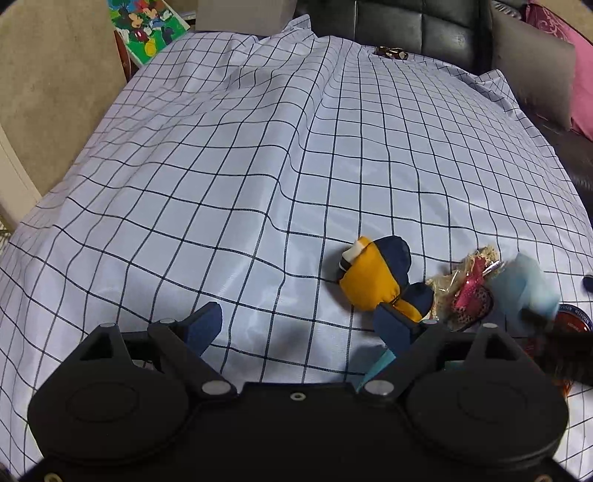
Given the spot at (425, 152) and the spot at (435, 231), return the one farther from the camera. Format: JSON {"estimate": "spot at (425, 152)"}
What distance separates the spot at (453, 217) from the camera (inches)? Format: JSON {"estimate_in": 10.9}
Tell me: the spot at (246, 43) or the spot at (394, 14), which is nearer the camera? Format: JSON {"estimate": "spot at (246, 43)"}
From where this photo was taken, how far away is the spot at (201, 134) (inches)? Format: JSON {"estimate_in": 12.2}
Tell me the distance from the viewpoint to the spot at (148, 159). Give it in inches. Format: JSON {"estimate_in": 11.2}
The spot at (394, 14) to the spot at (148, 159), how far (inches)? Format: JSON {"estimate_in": 39.6}
